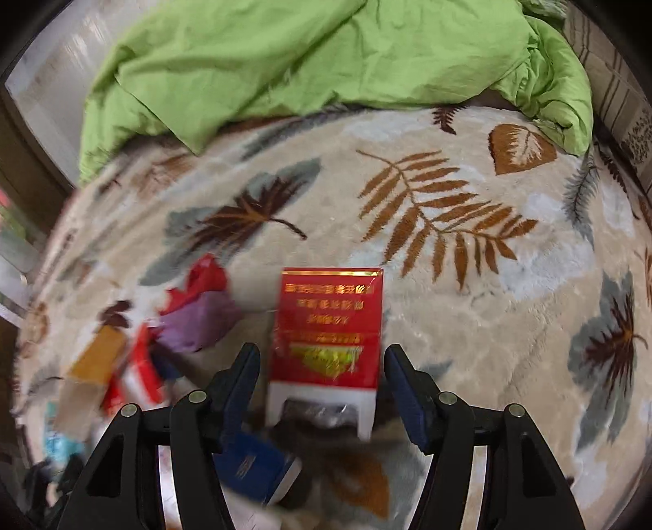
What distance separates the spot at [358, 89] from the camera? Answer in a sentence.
The range from the camera to the spot at [358, 89] is 25.6 cm.
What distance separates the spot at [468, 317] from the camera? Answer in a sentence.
The range from the camera to the spot at [468, 317] is 13.0 cm.
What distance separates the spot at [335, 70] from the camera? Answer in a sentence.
The range from the camera to the spot at [335, 70] is 24.9 cm.
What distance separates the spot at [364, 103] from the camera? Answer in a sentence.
The range from the camera to the spot at [364, 103] is 26.4 cm.
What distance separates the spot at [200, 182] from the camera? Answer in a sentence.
The range from the camera to the spot at [200, 182] is 23.8 cm.
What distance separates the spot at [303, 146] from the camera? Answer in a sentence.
The range from the camera to the spot at [303, 146] is 23.6 cm.
